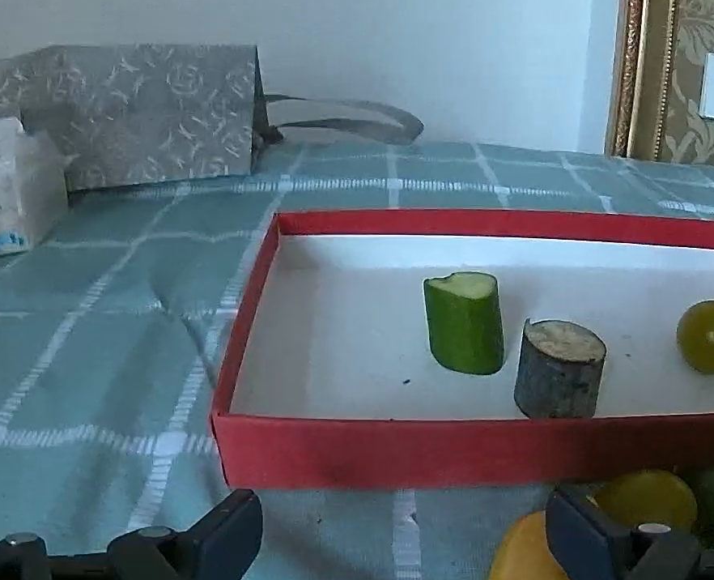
If I drew a straight line from point (104, 178) to point (248, 130), how long would it be, in centimeters? Number only.
13.3
I want to know how far point (124, 130) is from the camera. (Unit: centimeters) Number only.
49.5
How far away does point (319, 314) sit from the point where this was shot, in centimeters? Number only.
30.8
I need to know which of point (577, 133) and point (104, 178) is farther from the camera.
point (577, 133)
For point (692, 473) and point (248, 130), which is farther from the camera?
point (248, 130)
